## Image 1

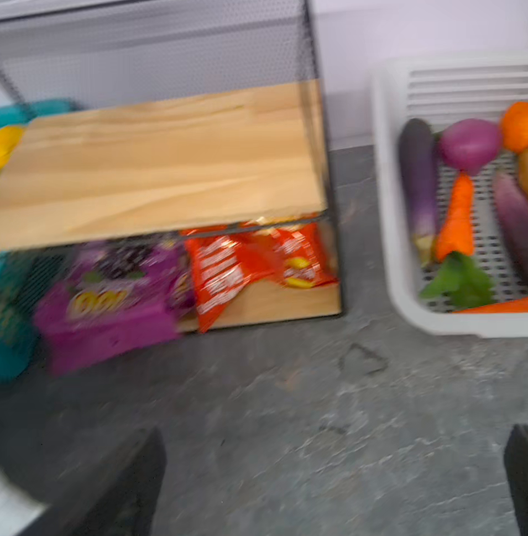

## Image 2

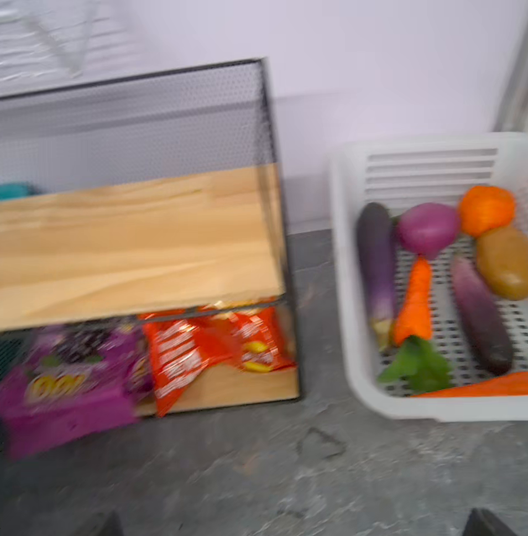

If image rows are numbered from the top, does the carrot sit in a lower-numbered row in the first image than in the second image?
yes
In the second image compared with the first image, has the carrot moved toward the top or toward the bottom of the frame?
toward the bottom
